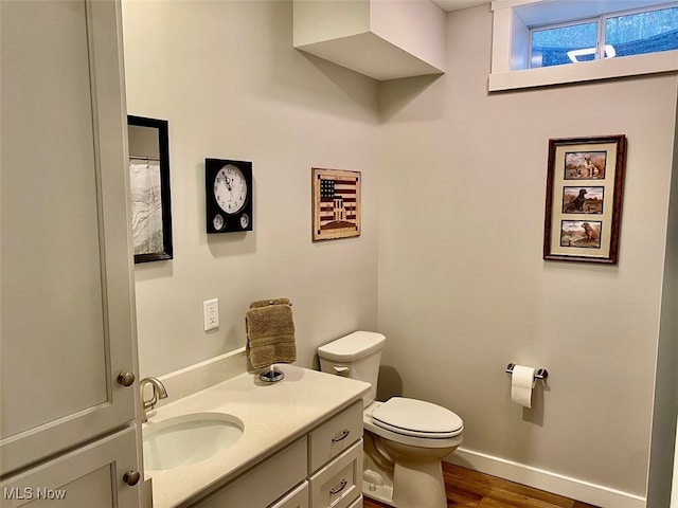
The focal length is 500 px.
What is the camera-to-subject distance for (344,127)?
273cm

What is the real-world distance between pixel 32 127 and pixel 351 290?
7.07ft

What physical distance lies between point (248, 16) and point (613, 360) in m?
2.34

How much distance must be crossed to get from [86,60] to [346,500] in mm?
1809

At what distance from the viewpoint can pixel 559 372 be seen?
263cm

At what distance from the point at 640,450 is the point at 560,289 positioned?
33.7 inches

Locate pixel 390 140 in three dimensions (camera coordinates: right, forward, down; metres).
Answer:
(0.31, 3.03, -0.69)

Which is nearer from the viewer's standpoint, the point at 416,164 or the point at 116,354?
the point at 116,354

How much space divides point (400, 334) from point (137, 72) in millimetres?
2104

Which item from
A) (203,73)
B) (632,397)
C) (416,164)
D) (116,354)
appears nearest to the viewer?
(116,354)

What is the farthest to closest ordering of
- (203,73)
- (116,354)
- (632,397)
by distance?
(632,397), (203,73), (116,354)

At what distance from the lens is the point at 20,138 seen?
854 millimetres

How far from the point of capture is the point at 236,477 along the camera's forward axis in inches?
57.2

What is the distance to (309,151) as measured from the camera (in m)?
2.49

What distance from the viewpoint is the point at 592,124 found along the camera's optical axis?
8.00 ft

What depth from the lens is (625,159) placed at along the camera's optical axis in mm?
2371

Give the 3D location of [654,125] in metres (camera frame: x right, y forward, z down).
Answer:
(1.45, 2.31, -0.59)

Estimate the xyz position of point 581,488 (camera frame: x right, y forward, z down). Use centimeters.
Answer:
(126, 261, 122)

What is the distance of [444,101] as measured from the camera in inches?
111

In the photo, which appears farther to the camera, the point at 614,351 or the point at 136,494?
the point at 614,351

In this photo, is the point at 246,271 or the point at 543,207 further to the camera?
the point at 543,207

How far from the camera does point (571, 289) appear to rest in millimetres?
2561

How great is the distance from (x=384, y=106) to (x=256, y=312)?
5.37ft
